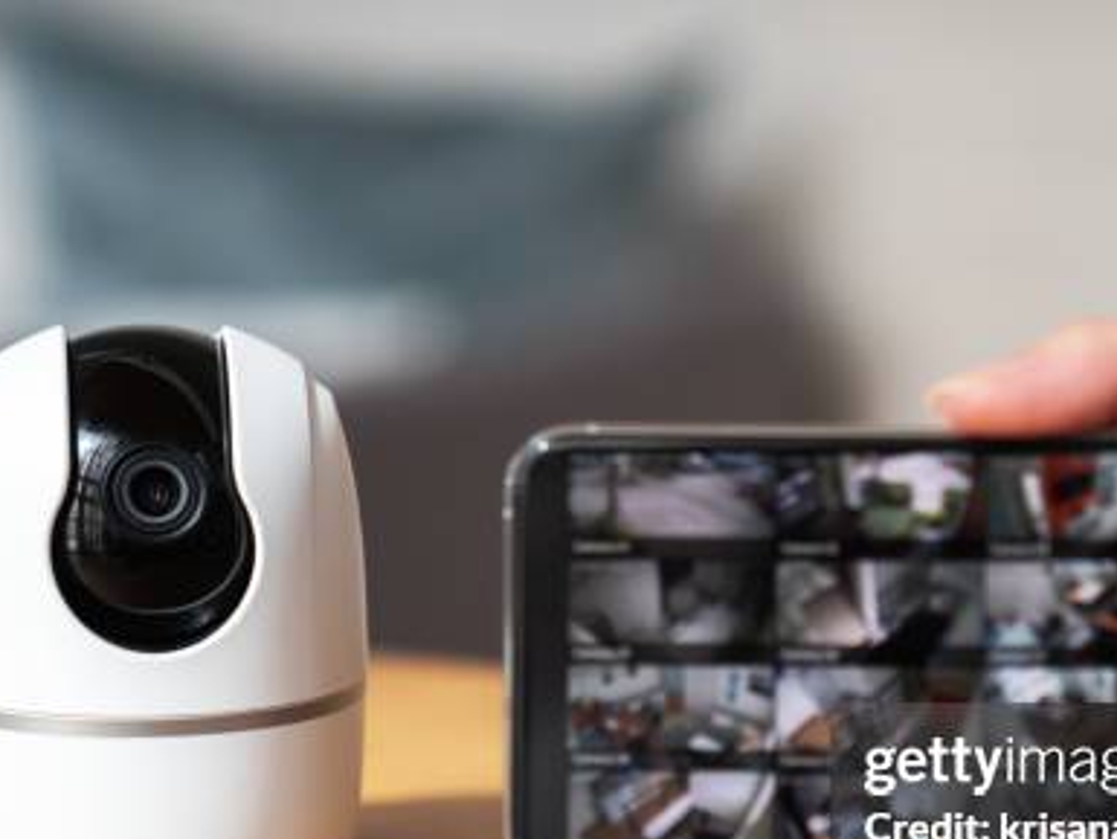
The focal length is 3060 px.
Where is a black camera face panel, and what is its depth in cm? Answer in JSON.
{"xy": [149, 492], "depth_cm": 53.1}
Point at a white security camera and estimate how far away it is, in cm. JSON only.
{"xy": [140, 643], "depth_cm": 53.0}
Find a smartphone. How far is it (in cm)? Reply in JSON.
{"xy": [950, 608], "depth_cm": 50.4}
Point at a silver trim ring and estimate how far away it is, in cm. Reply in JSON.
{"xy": [140, 724], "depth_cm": 52.8}
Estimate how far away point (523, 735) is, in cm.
50.8
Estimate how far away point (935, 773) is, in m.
0.512
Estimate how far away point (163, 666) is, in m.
0.527
